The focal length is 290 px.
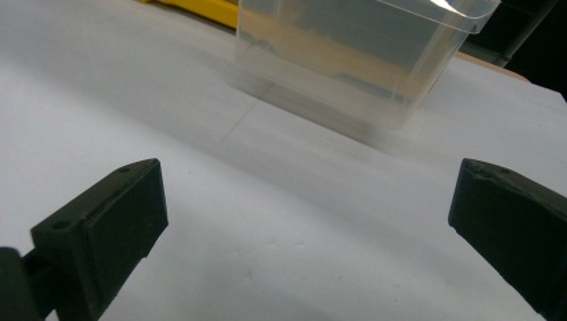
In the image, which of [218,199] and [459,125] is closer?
[218,199]

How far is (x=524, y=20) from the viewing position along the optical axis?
44.25 inches

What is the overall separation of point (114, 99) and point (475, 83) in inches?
13.27

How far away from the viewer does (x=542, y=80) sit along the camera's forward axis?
119.6cm

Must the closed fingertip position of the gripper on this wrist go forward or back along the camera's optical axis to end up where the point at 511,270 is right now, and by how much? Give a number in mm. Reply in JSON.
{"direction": "back", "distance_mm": 40}

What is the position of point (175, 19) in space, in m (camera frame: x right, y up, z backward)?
(-0.099, 0.130, -0.267)

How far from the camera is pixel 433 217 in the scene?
0.555 feet

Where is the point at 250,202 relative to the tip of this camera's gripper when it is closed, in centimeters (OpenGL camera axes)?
(-2.5, -1.5, -3.7)

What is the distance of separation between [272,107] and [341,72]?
7.8 cm

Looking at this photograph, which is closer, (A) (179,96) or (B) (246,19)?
(A) (179,96)

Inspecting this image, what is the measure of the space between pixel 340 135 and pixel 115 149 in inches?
5.45

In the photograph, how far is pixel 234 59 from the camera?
0.792ft

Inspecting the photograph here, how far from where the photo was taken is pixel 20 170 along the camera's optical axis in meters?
0.134

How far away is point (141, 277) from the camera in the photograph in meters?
0.114

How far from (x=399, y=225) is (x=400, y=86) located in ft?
0.412

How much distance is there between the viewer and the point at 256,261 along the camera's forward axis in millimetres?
129

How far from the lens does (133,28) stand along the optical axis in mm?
241

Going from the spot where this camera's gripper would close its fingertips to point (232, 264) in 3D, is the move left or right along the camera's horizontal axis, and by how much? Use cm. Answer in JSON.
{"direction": "left", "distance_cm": 3.1}

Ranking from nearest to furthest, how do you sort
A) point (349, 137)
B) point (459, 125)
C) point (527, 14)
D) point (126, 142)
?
point (126, 142) → point (349, 137) → point (459, 125) → point (527, 14)

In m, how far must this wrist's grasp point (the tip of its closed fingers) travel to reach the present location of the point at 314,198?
0.051

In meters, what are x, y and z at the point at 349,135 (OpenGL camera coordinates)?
(0.047, 0.017, -0.205)

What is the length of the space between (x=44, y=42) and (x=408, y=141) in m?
0.270

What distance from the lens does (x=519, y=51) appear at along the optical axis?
1.180 meters

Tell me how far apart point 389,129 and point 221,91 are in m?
0.128

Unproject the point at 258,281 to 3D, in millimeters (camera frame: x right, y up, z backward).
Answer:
(-10, -52, -123)

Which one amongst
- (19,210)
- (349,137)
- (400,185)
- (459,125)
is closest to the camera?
(19,210)

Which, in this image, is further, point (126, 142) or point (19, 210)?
point (126, 142)
